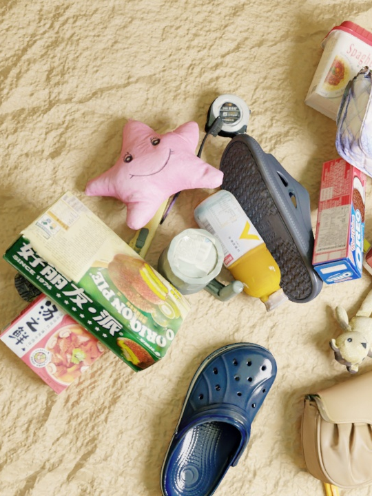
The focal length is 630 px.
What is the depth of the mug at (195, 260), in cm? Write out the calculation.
Edge pixels: (172, 239), (231, 298)
Physical size ≈ 12.1 cm
Size in pixels = √((231 - 172)² + (298 - 239)²) = 83 px
Distance = focal length · physical size / size in pixels = 630 · 12.1 / 83 = 91.8 cm
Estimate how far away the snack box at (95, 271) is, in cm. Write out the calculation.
Edge pixels: (32, 222), (169, 348)
Physical size ≈ 24.9 cm
Size in pixels = √((169 - 32)² + (348 - 222)²) = 186 px
Distance = focal length · physical size / size in pixels = 630 · 24.9 / 186 = 84.3 cm
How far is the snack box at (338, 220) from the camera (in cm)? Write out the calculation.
Edge pixels: (341, 158), (331, 284)
Physical size ≈ 18.9 cm
Size in pixels = √((341 - 331)² + (284 - 158)²) = 126 px
Distance = focal length · physical size / size in pixels = 630 · 18.9 / 126 = 94.5 cm
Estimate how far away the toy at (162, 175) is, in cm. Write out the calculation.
Edge pixels: (84, 193), (199, 133)
Physical size ≈ 19.0 cm
Size in pixels = √((199 - 84)² + (193 - 133)²) = 130 px
Distance = focal length · physical size / size in pixels = 630 · 19.0 / 130 = 92.1 cm
